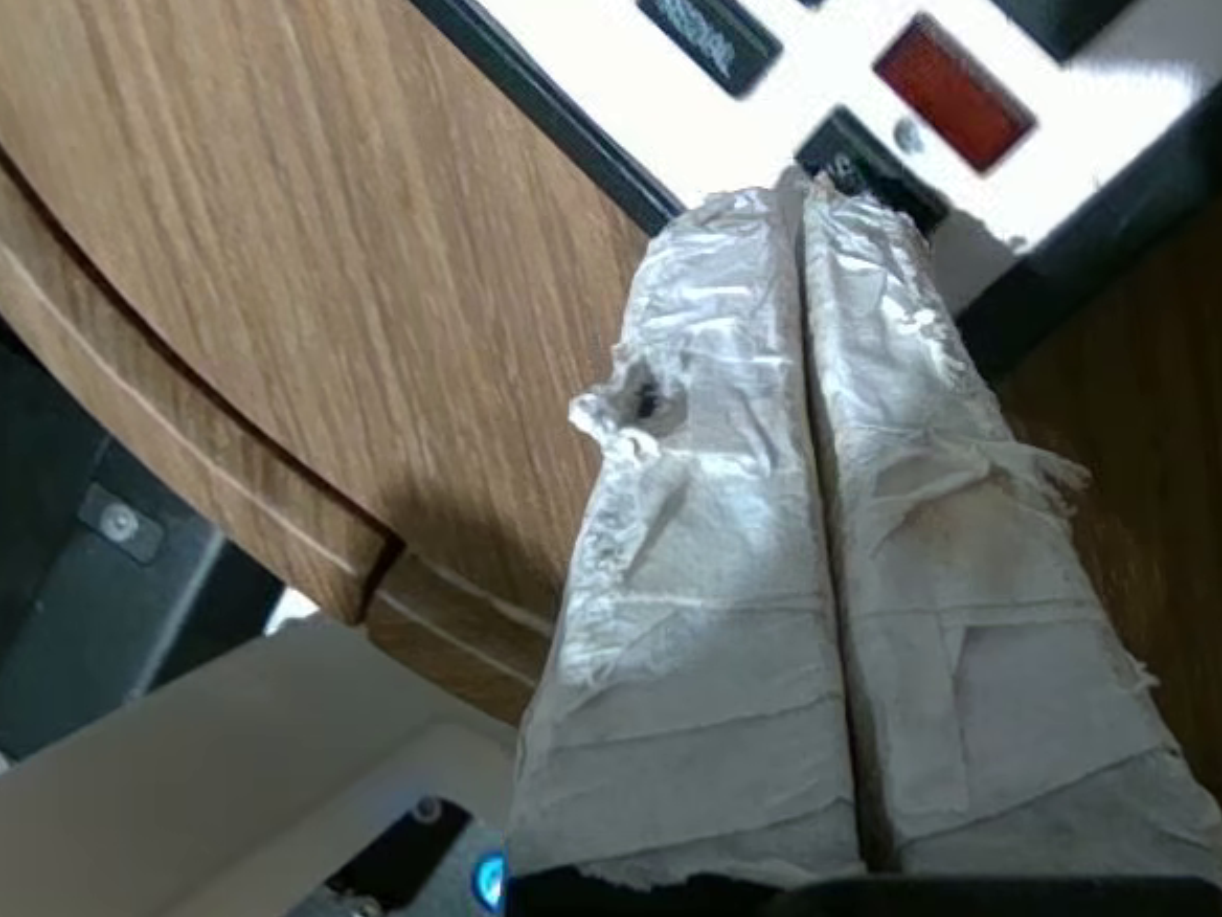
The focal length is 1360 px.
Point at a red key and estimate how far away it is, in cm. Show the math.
Location: (955, 93)
Endpoints: (896, 40), (1009, 149)
Span in the image = √((1009 − 896)² + (149 − 40)²) = 157 px
Real span ≈ 1.4 cm
Depth = focal length × real span / span in the image = 1360 × 1.4 / 157 = 12.1 cm
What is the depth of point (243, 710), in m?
0.295
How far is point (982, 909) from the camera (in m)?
0.063
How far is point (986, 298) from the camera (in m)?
0.133
